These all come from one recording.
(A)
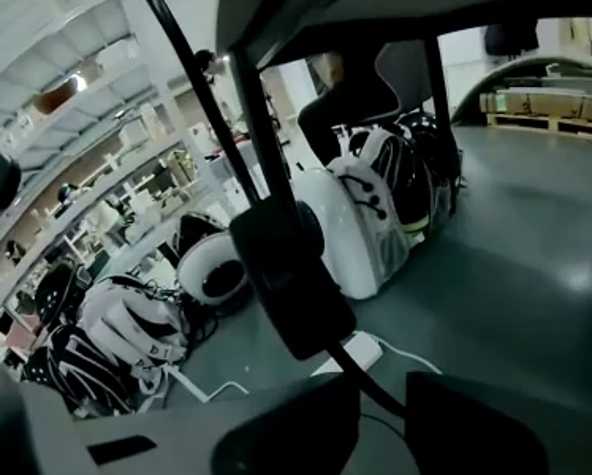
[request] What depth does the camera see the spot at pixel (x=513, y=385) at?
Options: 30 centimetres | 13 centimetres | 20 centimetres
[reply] 30 centimetres
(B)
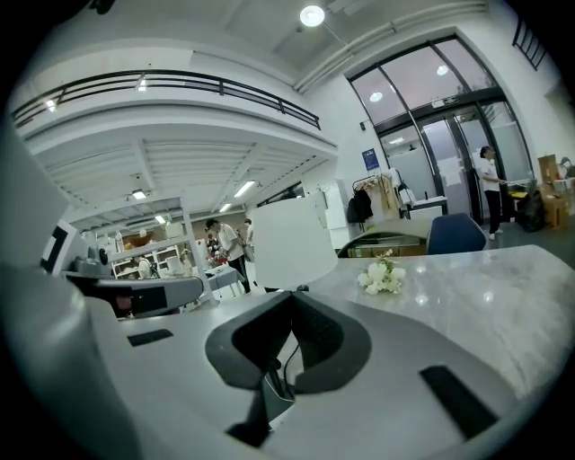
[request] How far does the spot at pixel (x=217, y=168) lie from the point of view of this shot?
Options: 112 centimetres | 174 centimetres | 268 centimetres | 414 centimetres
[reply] 268 centimetres
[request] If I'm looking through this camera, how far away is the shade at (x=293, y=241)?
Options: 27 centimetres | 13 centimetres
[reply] 27 centimetres
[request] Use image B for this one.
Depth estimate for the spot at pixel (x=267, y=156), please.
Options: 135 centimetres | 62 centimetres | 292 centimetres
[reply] 292 centimetres
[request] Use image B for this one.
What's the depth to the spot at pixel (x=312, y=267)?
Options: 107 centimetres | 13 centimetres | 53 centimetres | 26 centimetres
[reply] 26 centimetres
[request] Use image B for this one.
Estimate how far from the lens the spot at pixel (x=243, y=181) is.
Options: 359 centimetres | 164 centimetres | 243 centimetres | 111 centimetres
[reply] 359 centimetres
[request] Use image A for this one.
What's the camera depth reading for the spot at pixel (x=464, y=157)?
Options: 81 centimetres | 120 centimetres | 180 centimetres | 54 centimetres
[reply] 120 centimetres
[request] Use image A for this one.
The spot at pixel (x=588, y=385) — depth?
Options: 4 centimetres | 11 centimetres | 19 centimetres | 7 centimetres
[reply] 19 centimetres
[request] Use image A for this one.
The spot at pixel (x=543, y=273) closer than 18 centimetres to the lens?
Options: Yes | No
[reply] No
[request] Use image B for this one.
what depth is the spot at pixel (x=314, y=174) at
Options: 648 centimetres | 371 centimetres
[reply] 371 centimetres
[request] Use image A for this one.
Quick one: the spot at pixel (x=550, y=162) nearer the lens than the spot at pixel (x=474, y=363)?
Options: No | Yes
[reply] No
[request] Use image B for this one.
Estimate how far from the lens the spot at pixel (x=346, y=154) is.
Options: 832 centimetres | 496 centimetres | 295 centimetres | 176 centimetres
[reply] 295 centimetres
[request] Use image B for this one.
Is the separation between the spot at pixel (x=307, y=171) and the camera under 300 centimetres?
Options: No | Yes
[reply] No
